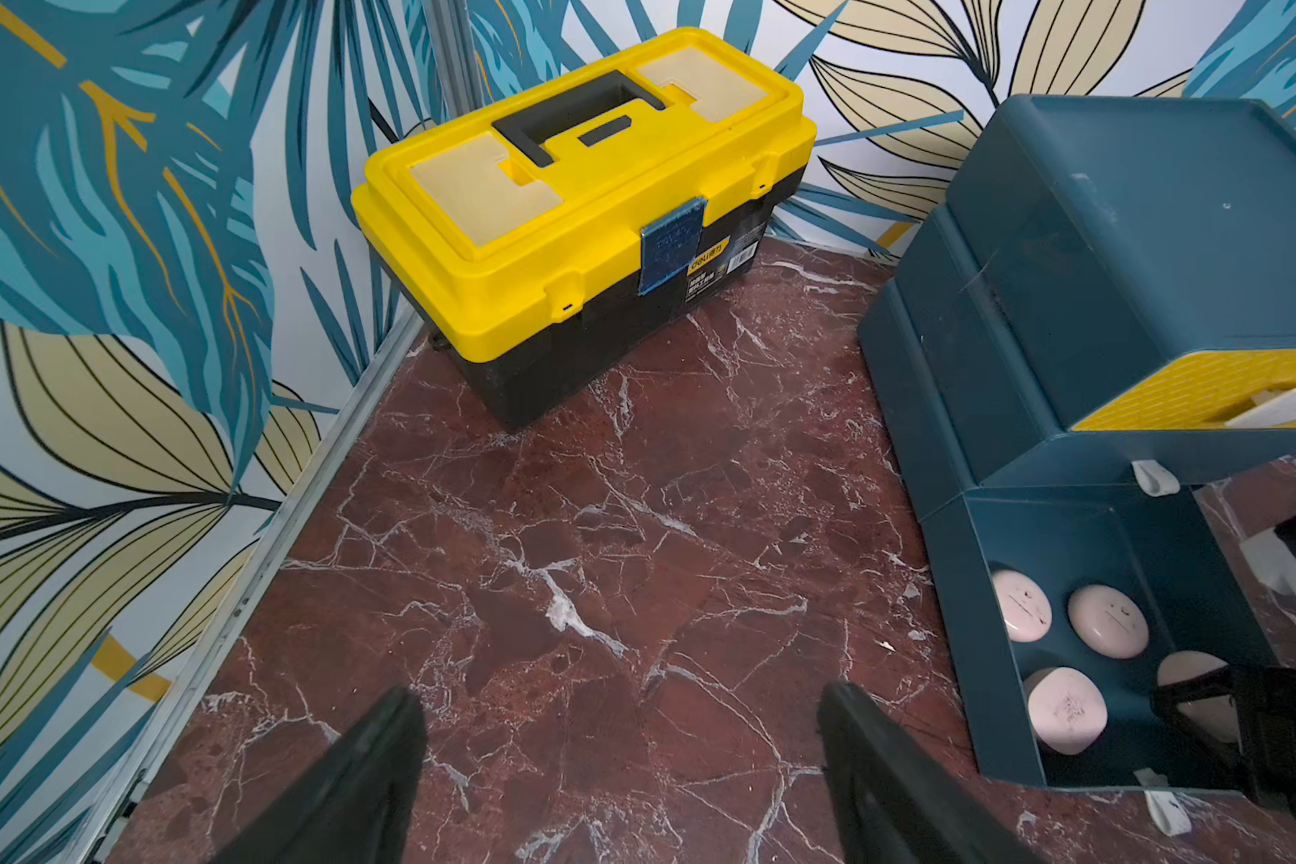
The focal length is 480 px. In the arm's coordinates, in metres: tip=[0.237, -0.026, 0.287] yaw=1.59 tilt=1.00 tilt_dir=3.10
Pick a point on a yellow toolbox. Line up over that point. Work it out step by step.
Yellow toolbox: at (571, 194)
Where the gripper would land: (582, 725)
Error right in the image ≈ -0.022 m
Error up in the image ≈ 0.290 m
Image right, in the arm's axes = (cos(yaw), sin(yaw)) = (cos(1.59), sin(1.59)) = (-0.019, 1.000)
Image up, in the arm's axes = (-sin(yaw), cos(yaw)) = (-1.000, -0.019)
Move = error right × image right + error up × image up = -0.022 × (-0.019, 1.000) + 0.290 × (-1.000, -0.019) = (-0.290, -0.028) m
Target = tip + move = (0.237, -0.026) + (-0.290, -0.028) = (-0.053, -0.054) m
Distance to move = √((-0.290)² + (-0.028)²) = 0.291 m
Lined up to begin with (within 0.02 m)? 0.291 ≥ 0.02, so no
